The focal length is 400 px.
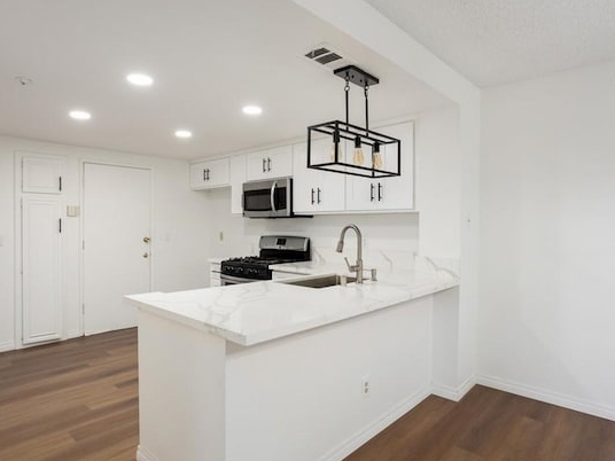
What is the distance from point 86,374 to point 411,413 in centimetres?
267

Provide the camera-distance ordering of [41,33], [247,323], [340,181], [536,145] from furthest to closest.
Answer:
[340,181]
[536,145]
[41,33]
[247,323]

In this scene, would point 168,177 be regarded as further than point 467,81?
Yes

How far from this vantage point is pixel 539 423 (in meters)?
2.55

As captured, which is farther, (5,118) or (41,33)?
(5,118)

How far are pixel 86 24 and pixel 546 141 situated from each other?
291 cm

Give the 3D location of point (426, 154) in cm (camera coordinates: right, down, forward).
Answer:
(90, -58, 304)

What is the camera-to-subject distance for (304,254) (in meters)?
4.42

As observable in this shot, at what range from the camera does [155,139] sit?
13.7 feet

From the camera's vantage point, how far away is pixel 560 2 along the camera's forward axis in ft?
6.39

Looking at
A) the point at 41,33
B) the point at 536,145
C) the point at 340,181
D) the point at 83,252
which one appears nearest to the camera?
the point at 41,33

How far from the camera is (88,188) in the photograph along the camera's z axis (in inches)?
181

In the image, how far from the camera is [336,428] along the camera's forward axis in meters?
2.13

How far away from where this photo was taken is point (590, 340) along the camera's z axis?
8.84 ft

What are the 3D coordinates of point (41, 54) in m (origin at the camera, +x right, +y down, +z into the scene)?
(-1.42, -0.94, 2.12)

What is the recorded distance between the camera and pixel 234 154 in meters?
4.82

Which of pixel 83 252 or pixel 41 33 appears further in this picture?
pixel 83 252

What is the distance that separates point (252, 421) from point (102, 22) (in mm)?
1891

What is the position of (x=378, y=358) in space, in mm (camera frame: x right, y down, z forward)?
(430, 782, 2430)

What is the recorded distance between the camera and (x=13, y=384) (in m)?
3.18

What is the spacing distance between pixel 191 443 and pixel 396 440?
121 centimetres

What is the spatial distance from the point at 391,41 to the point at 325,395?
6.20 feet

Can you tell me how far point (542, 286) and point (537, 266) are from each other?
0.14 m
